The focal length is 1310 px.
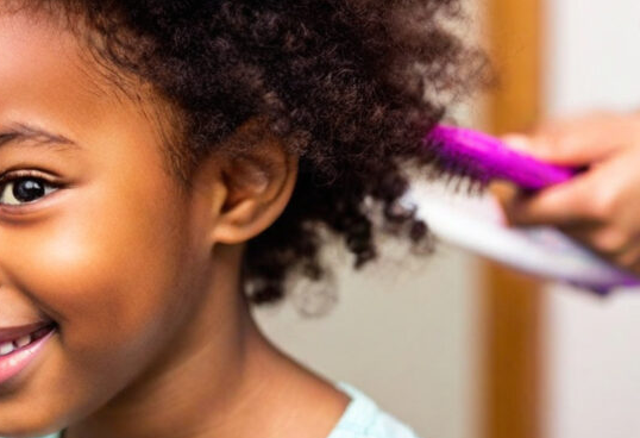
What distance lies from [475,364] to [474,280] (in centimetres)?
12

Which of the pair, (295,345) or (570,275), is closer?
(570,275)

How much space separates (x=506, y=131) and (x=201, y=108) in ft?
3.75

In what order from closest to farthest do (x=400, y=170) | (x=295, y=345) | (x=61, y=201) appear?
(x=61, y=201) → (x=400, y=170) → (x=295, y=345)

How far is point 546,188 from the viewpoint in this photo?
715 millimetres

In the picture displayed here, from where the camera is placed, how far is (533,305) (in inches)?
68.4

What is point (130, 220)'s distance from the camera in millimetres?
604

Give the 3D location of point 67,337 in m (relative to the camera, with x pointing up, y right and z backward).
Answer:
(-0.06, -0.12, -0.60)

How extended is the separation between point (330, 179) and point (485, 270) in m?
1.12

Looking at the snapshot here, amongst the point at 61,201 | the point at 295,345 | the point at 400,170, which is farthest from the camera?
the point at 295,345

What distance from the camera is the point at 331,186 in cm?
72

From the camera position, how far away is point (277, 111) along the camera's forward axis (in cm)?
64

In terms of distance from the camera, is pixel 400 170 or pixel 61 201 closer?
pixel 61 201

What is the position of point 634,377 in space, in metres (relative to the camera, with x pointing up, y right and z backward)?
(-0.20, 0.39, -1.67)

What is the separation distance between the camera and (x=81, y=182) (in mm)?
593

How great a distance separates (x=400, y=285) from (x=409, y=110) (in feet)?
3.63

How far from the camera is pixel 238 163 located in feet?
2.19

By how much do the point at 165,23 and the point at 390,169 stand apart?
0.54 ft

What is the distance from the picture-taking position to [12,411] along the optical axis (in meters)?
0.61

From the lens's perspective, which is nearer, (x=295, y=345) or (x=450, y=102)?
(x=450, y=102)

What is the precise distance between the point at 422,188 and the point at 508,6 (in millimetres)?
958

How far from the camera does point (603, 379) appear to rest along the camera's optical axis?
1.71 metres

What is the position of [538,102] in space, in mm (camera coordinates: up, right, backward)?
(150, 280, -1710)
